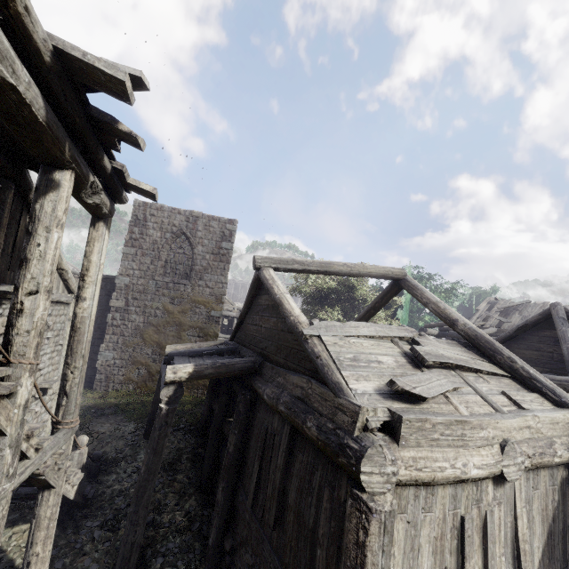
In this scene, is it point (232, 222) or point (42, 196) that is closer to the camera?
point (42, 196)

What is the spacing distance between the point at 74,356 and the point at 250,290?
453 cm

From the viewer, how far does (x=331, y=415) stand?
4238 mm

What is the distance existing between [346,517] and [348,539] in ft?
0.63

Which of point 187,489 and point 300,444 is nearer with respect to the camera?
point 300,444

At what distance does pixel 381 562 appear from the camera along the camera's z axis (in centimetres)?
306

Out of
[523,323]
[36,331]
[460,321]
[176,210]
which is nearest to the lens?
[36,331]

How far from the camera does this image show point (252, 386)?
7.50 meters

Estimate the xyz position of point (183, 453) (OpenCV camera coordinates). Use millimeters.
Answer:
(-3658, 6139, 10312)

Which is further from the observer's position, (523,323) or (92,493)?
(523,323)

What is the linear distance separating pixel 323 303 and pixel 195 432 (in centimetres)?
1876

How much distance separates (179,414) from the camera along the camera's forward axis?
13086mm

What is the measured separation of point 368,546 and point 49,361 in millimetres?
10814

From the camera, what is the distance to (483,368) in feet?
19.0

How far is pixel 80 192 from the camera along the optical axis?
520cm

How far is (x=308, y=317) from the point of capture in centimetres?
3027

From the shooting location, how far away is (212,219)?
690 inches

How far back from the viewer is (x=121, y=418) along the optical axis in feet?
39.7

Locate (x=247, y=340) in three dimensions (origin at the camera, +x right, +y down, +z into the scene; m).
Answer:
(-1.20, 1.81, 9.28)

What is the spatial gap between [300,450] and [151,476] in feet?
13.6

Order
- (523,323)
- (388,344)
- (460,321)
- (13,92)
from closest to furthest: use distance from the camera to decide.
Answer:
1. (13,92)
2. (388,344)
3. (460,321)
4. (523,323)

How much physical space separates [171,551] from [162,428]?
3.23 metres

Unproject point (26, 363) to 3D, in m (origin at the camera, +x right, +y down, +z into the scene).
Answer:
(-3.72, 1.13, 4.10)
